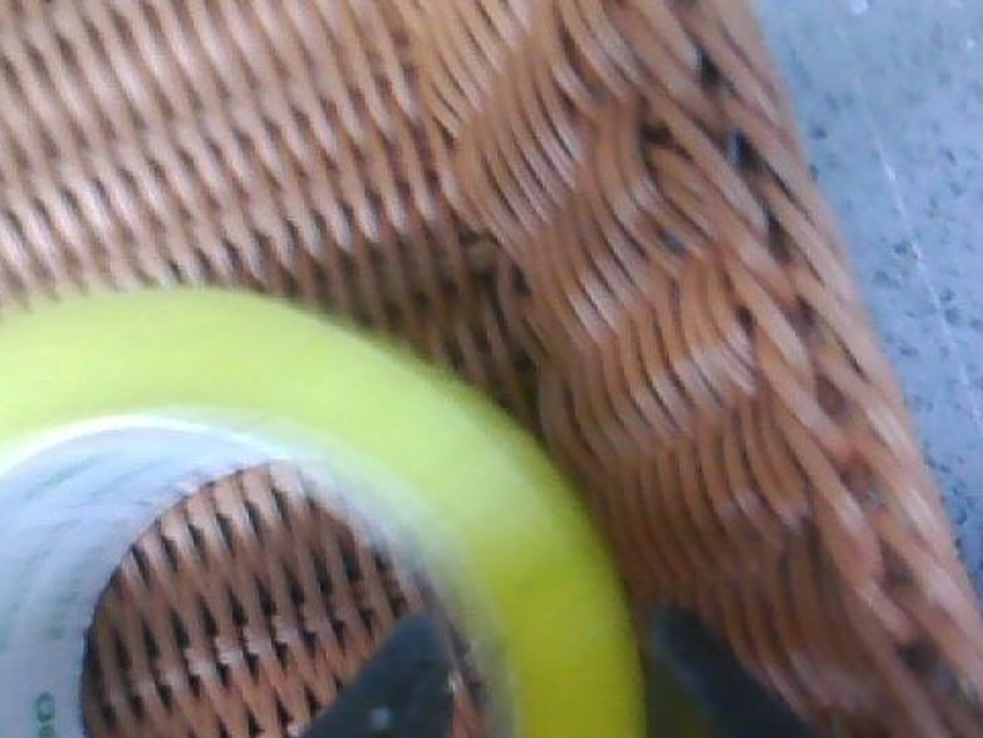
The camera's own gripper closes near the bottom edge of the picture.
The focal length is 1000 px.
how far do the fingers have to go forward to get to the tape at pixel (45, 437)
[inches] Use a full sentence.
Measured along the approach axis, the fingertips are short of the tape at pixel (45, 437) by 0.5 inches.
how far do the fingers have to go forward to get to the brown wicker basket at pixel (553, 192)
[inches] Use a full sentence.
Measured along the approach axis, the fingertips are short of the brown wicker basket at pixel (553, 192) by 2.4 inches.
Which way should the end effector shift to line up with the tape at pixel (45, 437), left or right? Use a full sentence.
To line up with the tape at pixel (45, 437), the gripper must shift left.
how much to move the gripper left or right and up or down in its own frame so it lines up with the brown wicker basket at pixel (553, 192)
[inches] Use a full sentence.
In the gripper's frame, pointing the fingers straight at the brown wicker basket at pixel (553, 192) calls for a shift of 0.1 inches to the right and 2.1 inches up.
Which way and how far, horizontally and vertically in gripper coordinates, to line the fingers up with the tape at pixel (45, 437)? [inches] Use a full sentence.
In the gripper frame, pointing the fingers straight at the tape at pixel (45, 437) calls for a shift of 2.2 inches to the left and 1.3 inches up.
